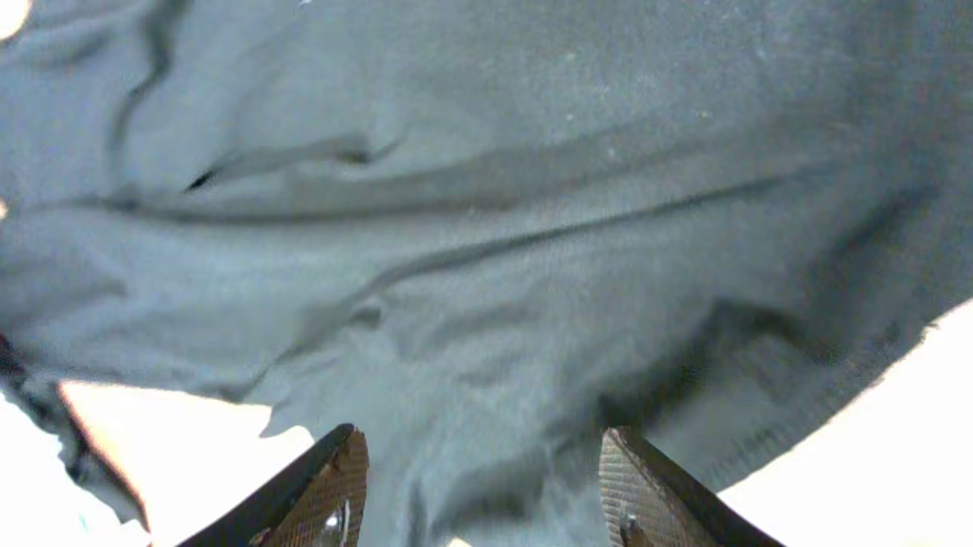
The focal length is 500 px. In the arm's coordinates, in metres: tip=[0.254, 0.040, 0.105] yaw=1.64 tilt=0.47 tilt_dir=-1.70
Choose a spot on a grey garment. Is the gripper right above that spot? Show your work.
Grey garment: at (484, 228)
Going straight down, the gripper lands at: (616, 271)
Offset right in the picture ≈ -0.058 m
Offset up in the picture ≈ 0.010 m
Picture right, in the arm's axes = (cos(yaw), sin(yaw)) = (cos(1.64), sin(1.64)) = (-0.069, 0.998)
Picture up, in the arm's axes = (-sin(yaw), cos(yaw)) = (-0.998, -0.069)
Move = offset right × picture right + offset up × picture up = -0.058 × (-0.069, 0.998) + 0.010 × (-0.998, -0.069) = (-0.006, -0.059) m
Goal = tip + move = (0.254, 0.040) + (-0.006, -0.059) = (0.248, -0.019) m
Length of the move = √((-0.006)² + (-0.059)²) = 0.059 m
Lined up (within 0.02 m)? 0.059 ≥ 0.02, so no
